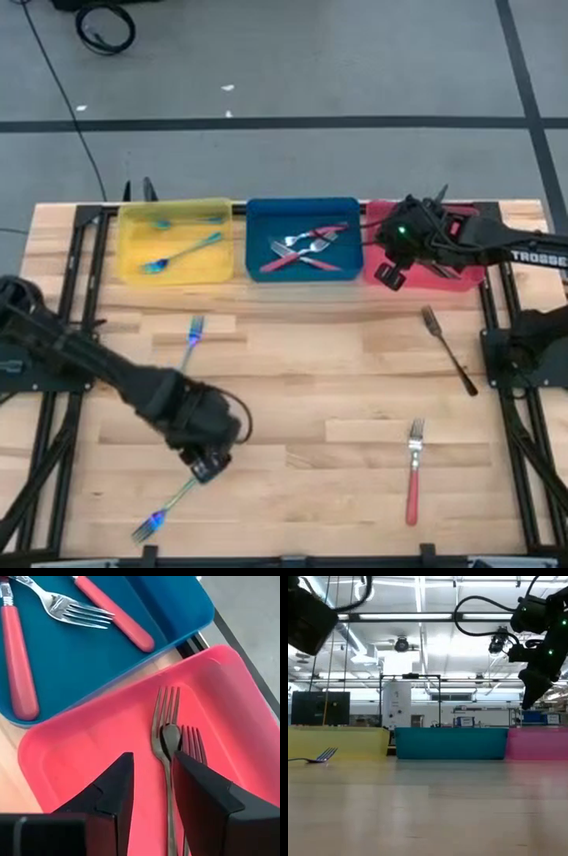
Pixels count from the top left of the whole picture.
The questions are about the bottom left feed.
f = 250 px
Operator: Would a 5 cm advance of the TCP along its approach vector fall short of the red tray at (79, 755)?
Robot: Yep
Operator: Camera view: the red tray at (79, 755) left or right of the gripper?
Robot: left
